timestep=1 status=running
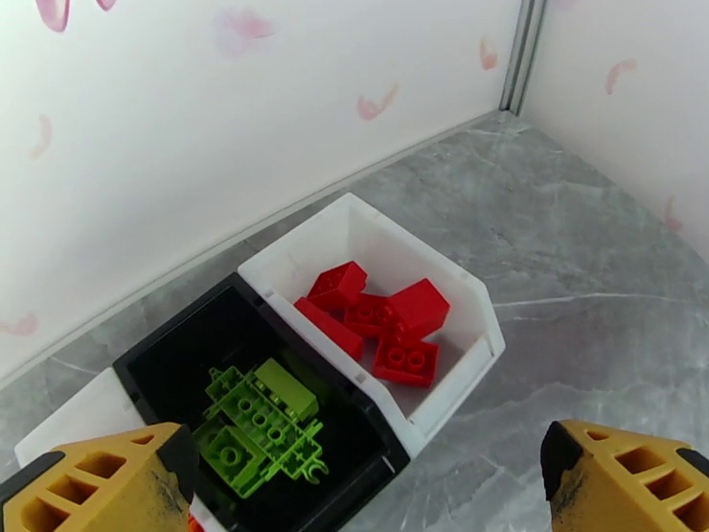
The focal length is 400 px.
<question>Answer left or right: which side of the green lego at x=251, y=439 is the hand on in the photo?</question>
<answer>Right.</answer>
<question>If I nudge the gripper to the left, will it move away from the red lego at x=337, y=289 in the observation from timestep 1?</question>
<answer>No.</answer>
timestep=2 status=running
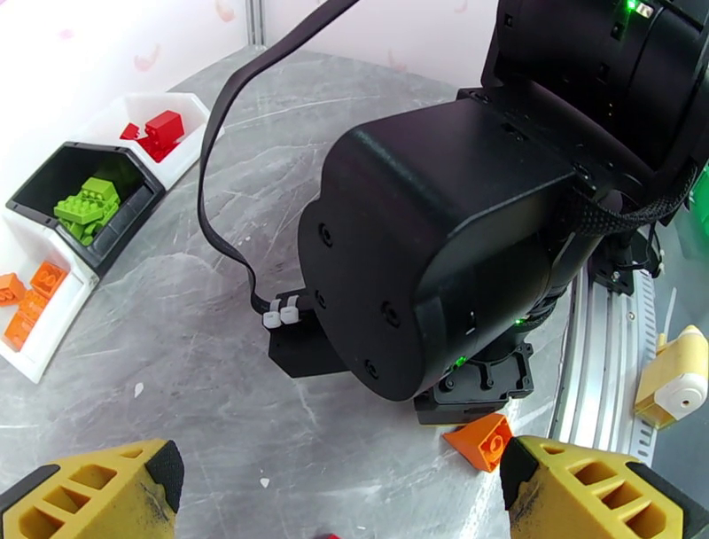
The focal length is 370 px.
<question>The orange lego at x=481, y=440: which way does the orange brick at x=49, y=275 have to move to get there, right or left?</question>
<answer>Right.</answer>
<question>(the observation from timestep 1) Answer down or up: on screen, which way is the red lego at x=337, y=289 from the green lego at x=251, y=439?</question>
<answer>Up.</answer>
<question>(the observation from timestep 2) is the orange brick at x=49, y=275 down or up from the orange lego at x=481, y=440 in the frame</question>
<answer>Up.</answer>
